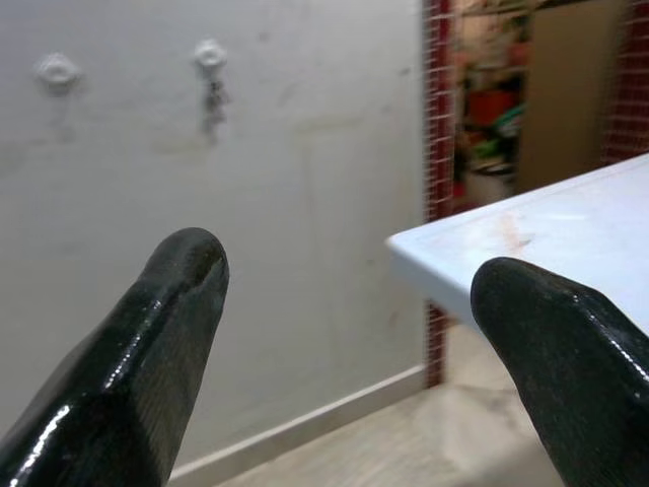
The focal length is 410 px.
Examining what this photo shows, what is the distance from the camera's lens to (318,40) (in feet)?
2.766

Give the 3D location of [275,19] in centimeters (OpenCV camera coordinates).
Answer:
(-9.5, -43.0, 80.5)

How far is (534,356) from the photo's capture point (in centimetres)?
8.0

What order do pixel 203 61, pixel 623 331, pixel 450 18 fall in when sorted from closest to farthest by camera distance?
pixel 623 331 < pixel 203 61 < pixel 450 18

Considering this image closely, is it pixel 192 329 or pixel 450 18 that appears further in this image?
pixel 450 18

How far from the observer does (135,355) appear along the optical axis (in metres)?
0.060

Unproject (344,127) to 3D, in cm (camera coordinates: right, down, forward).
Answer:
(4.4, -24.9, 91.1)

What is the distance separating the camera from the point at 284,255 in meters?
0.927

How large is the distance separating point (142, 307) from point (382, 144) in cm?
94.4

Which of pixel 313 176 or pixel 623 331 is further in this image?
pixel 313 176

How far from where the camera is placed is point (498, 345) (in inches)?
3.74

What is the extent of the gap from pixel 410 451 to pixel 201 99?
0.962 m

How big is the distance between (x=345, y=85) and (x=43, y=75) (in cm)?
54.5

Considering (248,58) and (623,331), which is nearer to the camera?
(623,331)

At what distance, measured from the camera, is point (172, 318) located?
6.9 centimetres

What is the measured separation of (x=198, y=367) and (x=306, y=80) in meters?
0.848

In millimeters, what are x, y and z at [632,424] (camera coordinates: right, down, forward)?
(45, 27, 60)

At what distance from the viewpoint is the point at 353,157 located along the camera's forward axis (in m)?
0.940

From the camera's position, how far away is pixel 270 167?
2.839ft

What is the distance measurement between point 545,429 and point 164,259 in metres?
0.080

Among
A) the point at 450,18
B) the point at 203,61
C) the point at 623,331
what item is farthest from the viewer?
the point at 450,18

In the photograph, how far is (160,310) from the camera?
6.7 centimetres

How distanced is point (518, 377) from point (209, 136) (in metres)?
0.793
